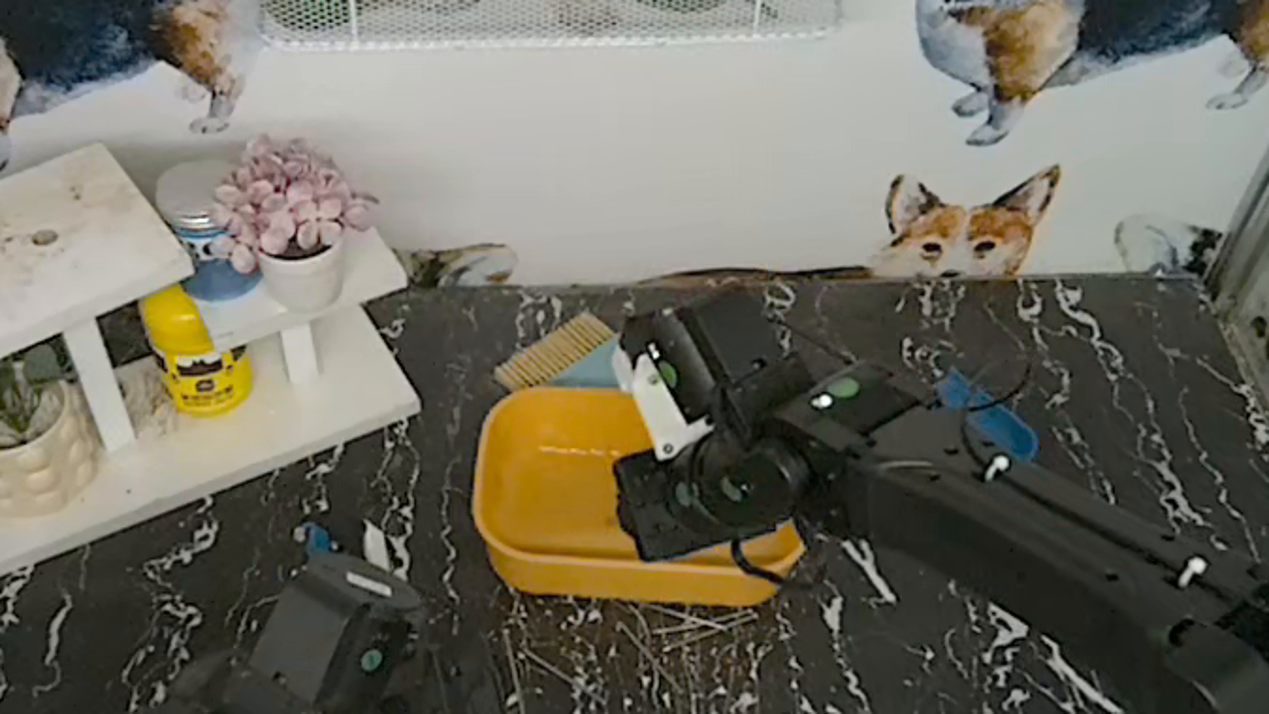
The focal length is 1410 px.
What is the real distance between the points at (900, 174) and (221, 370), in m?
0.60
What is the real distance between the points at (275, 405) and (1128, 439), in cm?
69.3
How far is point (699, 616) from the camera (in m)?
1.02
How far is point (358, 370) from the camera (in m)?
1.17
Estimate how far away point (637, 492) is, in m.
0.84
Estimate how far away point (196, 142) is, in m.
1.14
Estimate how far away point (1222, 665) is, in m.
0.51
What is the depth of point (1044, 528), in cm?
58.6
